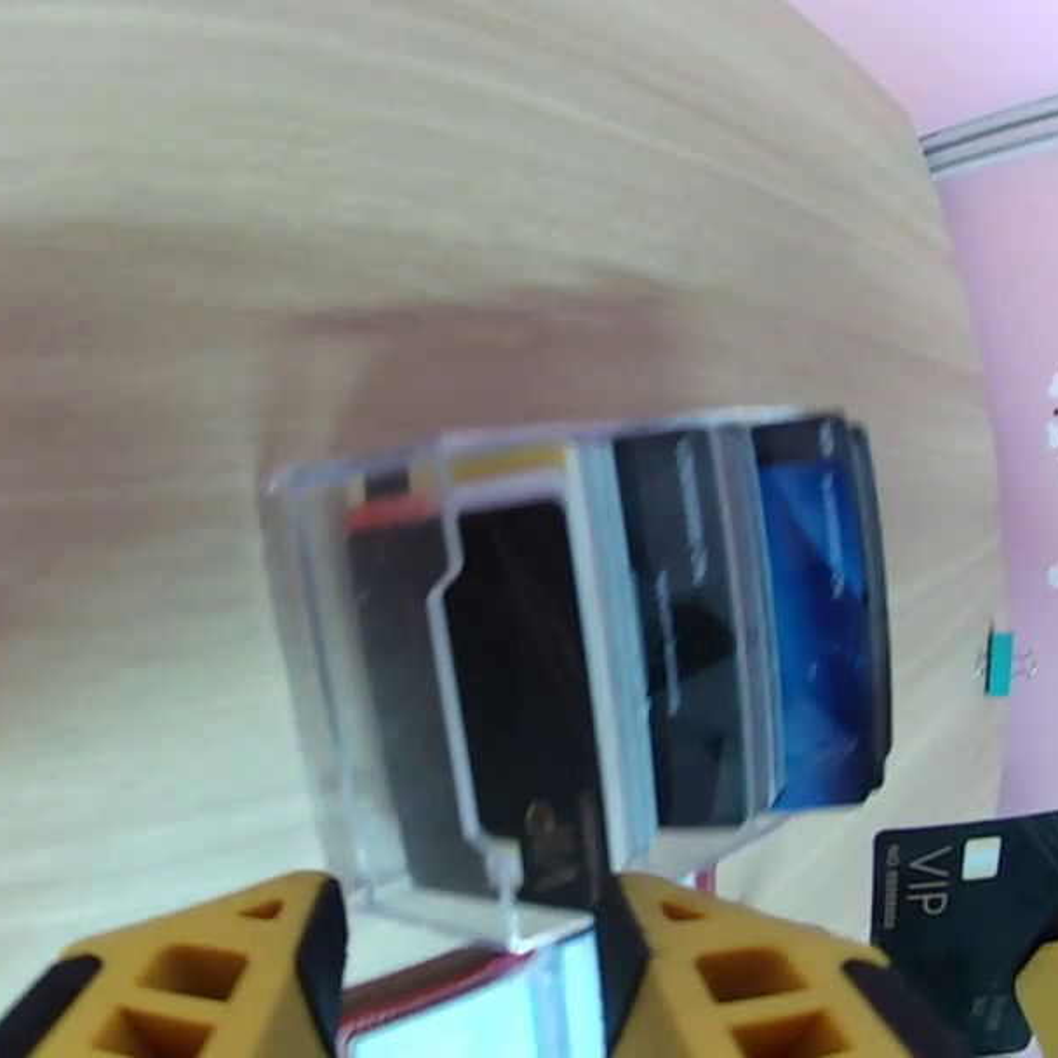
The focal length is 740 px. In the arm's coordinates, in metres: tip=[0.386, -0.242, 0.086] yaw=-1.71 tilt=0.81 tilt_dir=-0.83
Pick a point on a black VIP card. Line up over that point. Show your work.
Black VIP card: at (669, 486)
Where the gripper would land: (273, 789)
Error right in the picture ≈ 0.054 m
Error up in the picture ≈ 0.064 m
Picture right, in the arm's axes = (cos(yaw), sin(yaw)) = (cos(-1.71), sin(-1.71)) = (-0.139, -0.990)
Picture up, in the arm's axes = (-sin(yaw), cos(yaw)) = (0.990, -0.139)
Move = error right × picture right + error up × picture up = 0.054 × (-0.139, -0.990) + 0.064 × (0.990, -0.139) = (0.056, -0.062) m
Goal = tip + move = (0.386, -0.242) + (0.056, -0.062) = (0.442, -0.304) m
Length of the move = √(0.056² + (-0.062)²) = 0.084 m
Already lined up (within 0.02 m)? 0.084 ≥ 0.02, so no
